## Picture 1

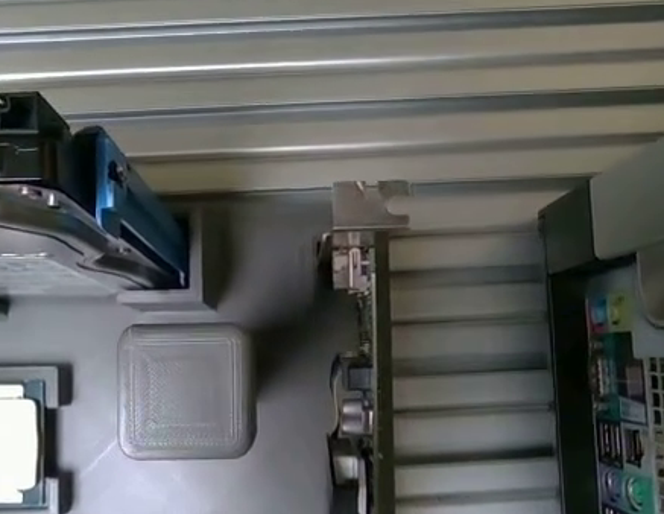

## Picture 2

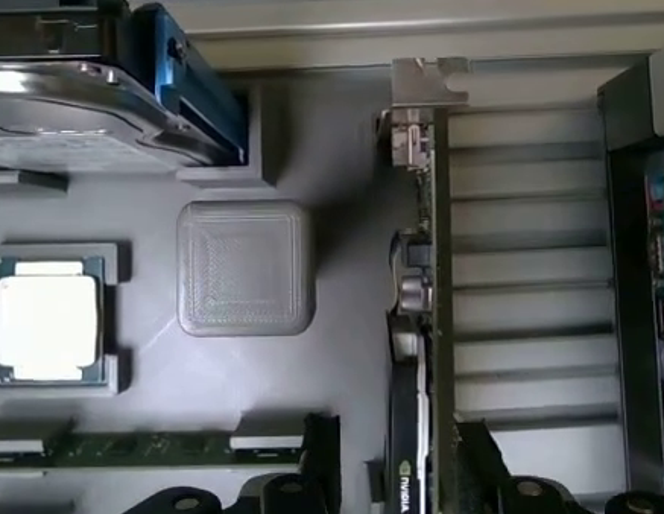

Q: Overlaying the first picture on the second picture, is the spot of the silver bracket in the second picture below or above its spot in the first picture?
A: above
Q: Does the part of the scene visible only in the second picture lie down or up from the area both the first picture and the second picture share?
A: down
